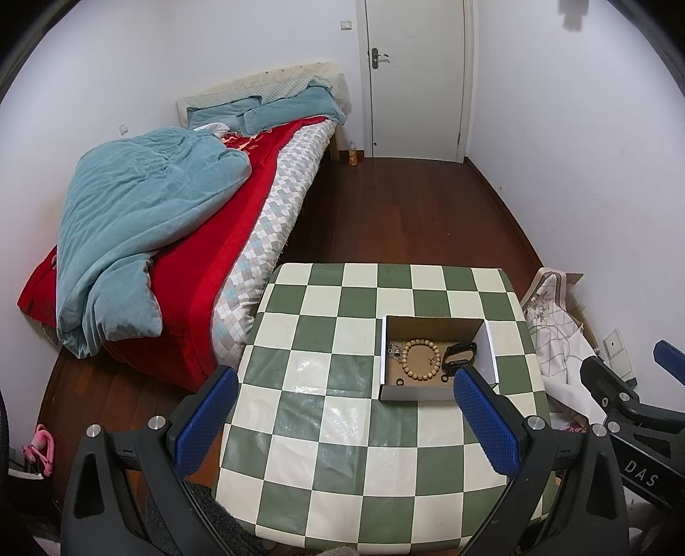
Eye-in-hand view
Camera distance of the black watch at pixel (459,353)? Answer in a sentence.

The depth of the black watch at pixel (459,353) is 44.0 cm.

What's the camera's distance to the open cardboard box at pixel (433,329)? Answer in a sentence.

The estimated depth of the open cardboard box at pixel (433,329) from the camera is 43.8 cm.

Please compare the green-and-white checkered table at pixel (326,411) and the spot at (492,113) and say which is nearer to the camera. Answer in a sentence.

The nearer to the camera, of the green-and-white checkered table at pixel (326,411) and the spot at (492,113), is the green-and-white checkered table at pixel (326,411).

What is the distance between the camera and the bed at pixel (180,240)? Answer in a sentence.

The distance between the lens and the bed at pixel (180,240) is 63.7 cm.

